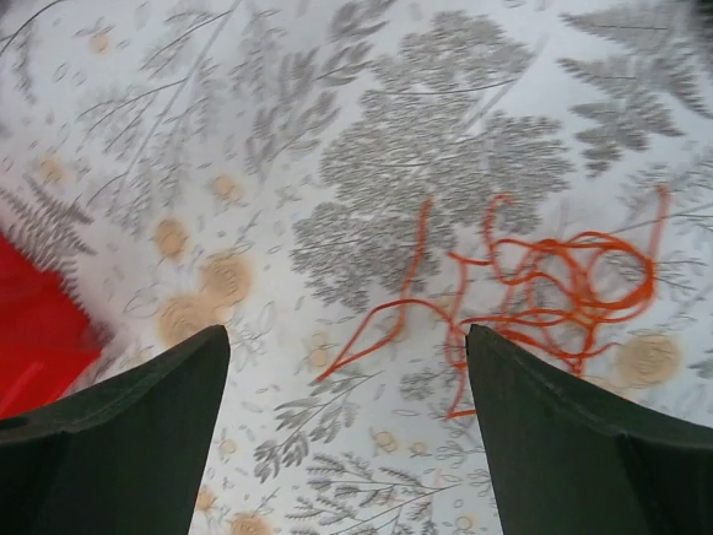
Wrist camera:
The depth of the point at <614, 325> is 23.3 centimeters.
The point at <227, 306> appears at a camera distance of 27.2 centimeters.
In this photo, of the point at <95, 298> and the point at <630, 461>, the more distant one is the point at <95, 298>.
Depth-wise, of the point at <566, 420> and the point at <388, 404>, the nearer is the point at <566, 420>.
